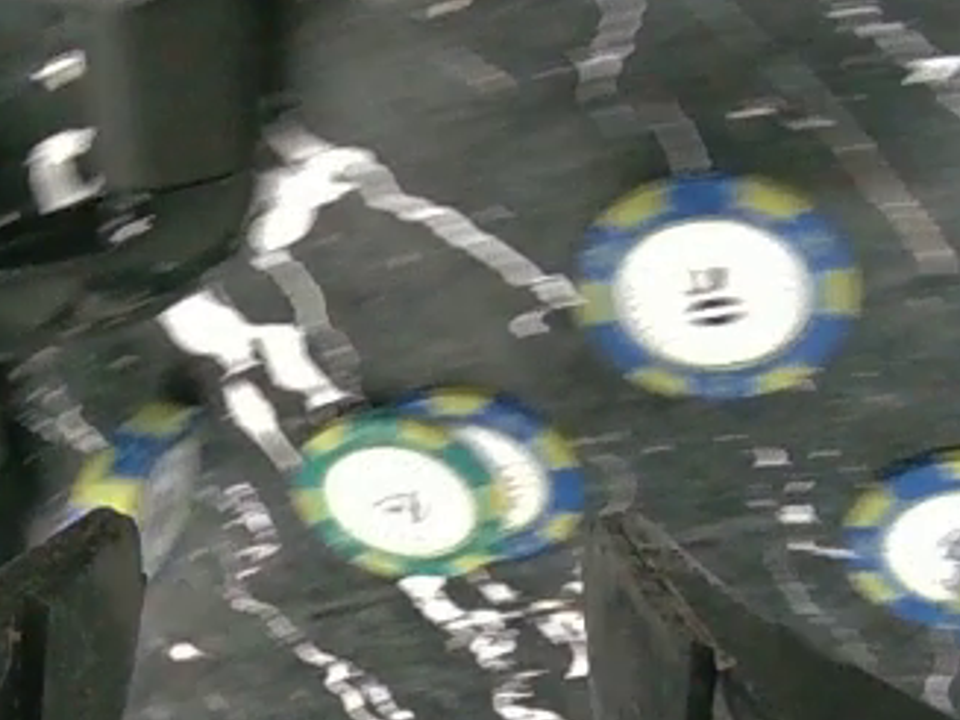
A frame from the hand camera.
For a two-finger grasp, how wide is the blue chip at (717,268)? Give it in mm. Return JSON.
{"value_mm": 41}

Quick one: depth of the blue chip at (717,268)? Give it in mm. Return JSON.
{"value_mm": 190}

